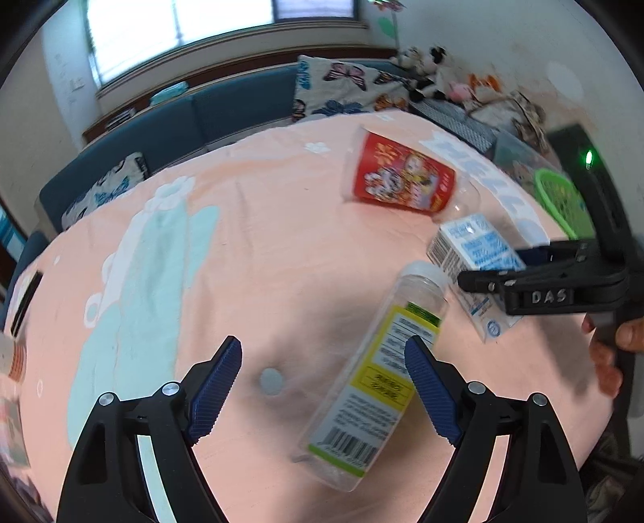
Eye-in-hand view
### Please tell me the depth of the surface at (307, 178) as seen from the camera.
[a] 25.7 in
[b] 12.3 in
[c] 2.8 in
[d] 5.9 in
[b]

### Which of the surface at (276, 383) and the surface at (214, 233) is the camera farther from?
[a] the surface at (214, 233)
[b] the surface at (276, 383)
[a]

### How far away from the viewer does the surface at (370, 140) sit?
[a] 2.0 in
[b] 5.3 in
[c] 3.2 in
[d] 8.6 in
[d]

### Tell me which of the surface at (455, 328) and the surface at (407, 373) sits nearer to the lens.
[a] the surface at (455, 328)
[b] the surface at (407, 373)
[b]

### The surface at (285, 219) is how far from the camera?
[a] 6.2 in
[b] 10.5 in
[b]

### Please compute the straight-line distance between the surface at (214, 233) and the surface at (370, 140).
[a] 1.2 in
[b] 7.8 in
[c] 4.2 in
[d] 2.2 in
[b]

### How far are the surface at (407, 373) and the surface at (276, 383) from each other?
[a] 3.9 in
[b] 7.4 in
[a]

